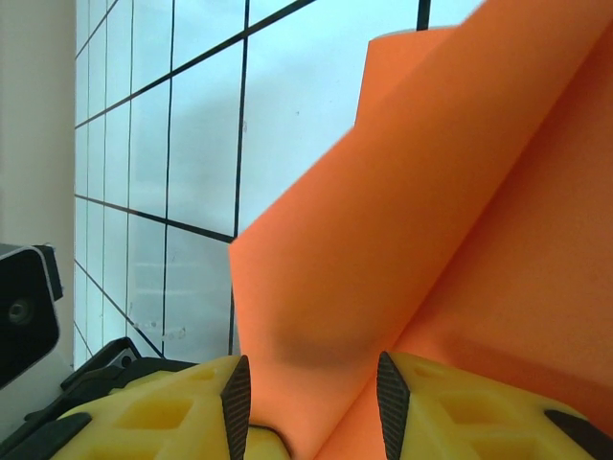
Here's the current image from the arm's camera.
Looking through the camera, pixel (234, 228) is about 190 mm away.
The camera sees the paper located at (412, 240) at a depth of 92 mm.
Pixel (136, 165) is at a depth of 321 mm.
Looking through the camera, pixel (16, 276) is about 127 mm away.
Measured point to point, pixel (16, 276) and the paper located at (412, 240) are 129 mm apart.
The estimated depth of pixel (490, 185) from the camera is 87 mm.
